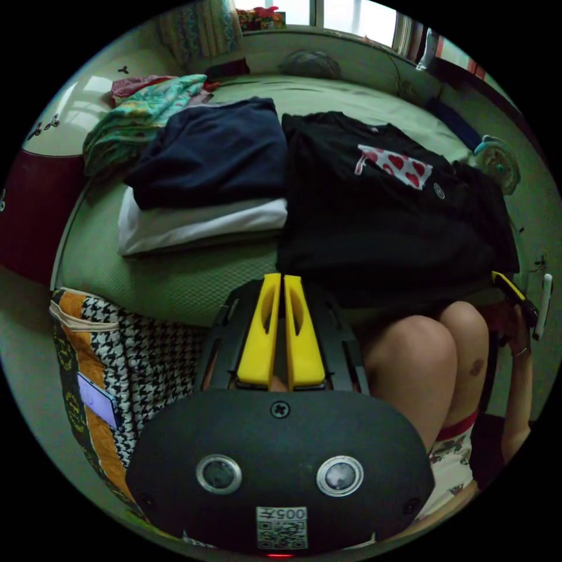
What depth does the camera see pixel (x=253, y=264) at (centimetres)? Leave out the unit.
28.7
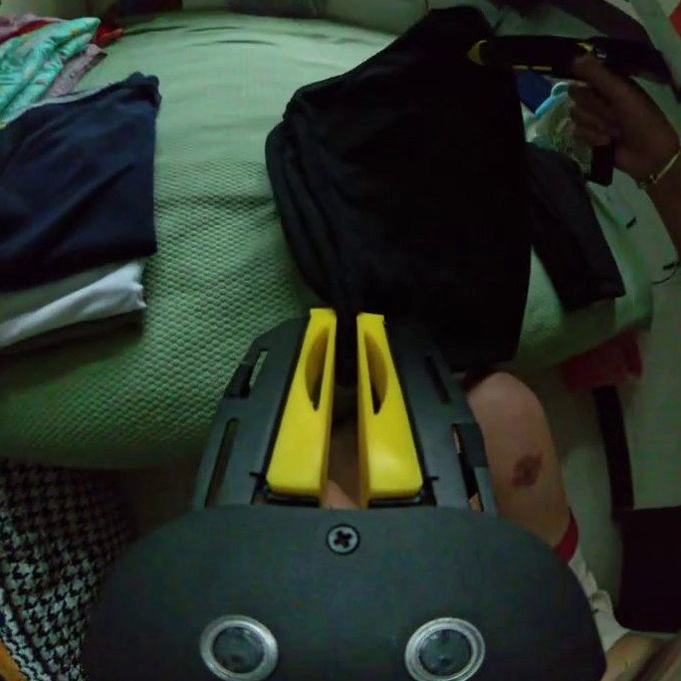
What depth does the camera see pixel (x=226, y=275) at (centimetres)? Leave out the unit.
32.5
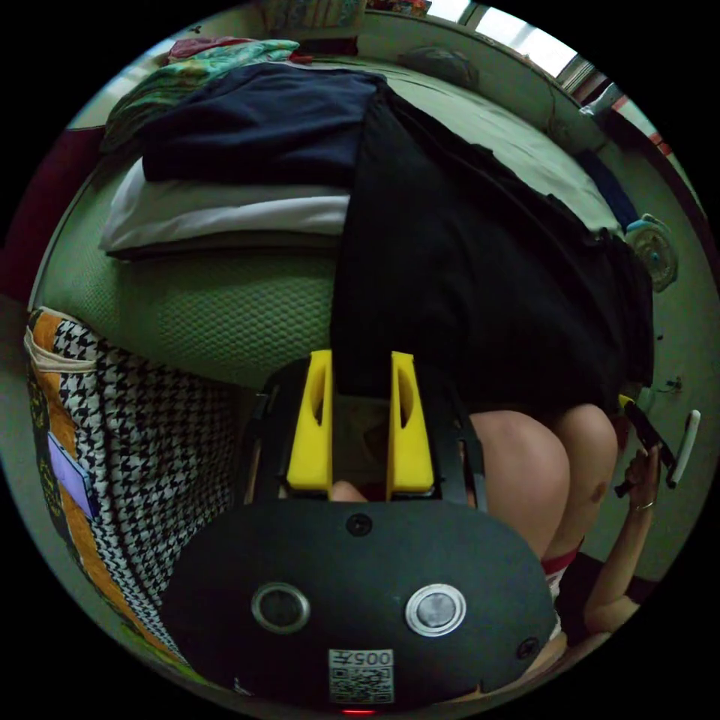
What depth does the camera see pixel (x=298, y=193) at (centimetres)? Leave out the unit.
17.5
